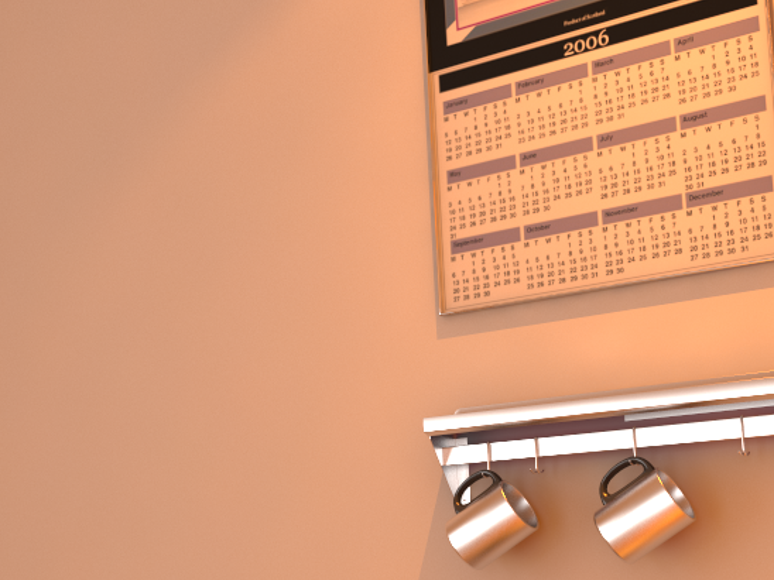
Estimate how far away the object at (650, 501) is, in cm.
128.3
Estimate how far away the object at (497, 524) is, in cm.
137.8
